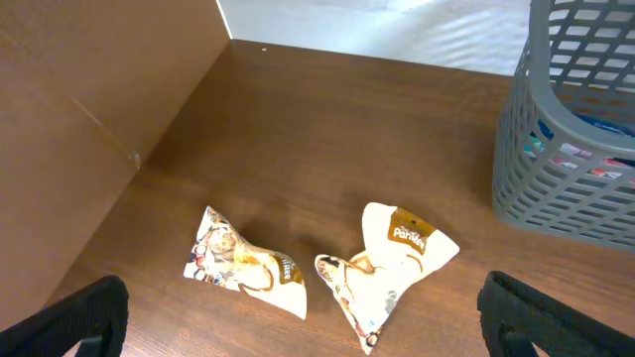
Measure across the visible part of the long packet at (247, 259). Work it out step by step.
Real span ≈ 17.7 cm
Opposite edges: (197, 241), (302, 279)
Apparent span = √((302 − 197)² + (279 − 241)²) = 112 px
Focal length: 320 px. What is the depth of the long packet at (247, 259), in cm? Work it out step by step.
Depth = focal length × real span / apparent span = 320 × 17.7 / 112 = 50.6 cm
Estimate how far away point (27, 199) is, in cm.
48.5
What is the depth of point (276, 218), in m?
0.570
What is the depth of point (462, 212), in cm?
53.5
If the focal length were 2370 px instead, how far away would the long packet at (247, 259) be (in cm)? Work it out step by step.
Depth = focal length × real span / apparent span = 2370 × 17.7 / 112 = 374.5 cm
